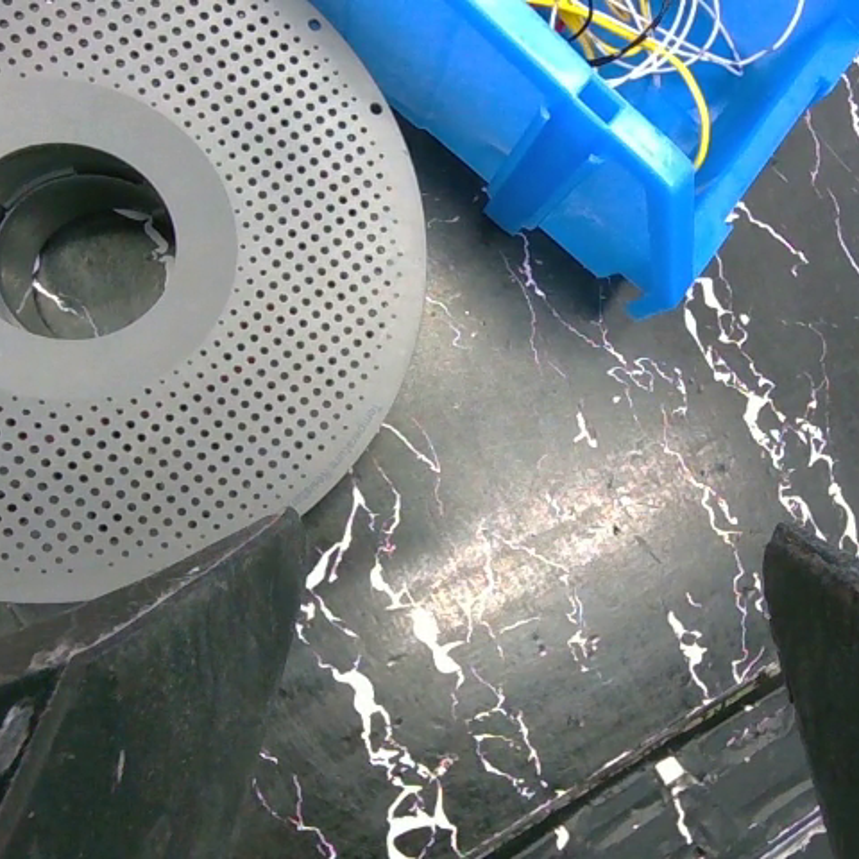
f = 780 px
Tell me whether the grey spool at <34, 451> or the blue bin at <578, 147> is closer to the end effector's fingertips. Answer: blue bin
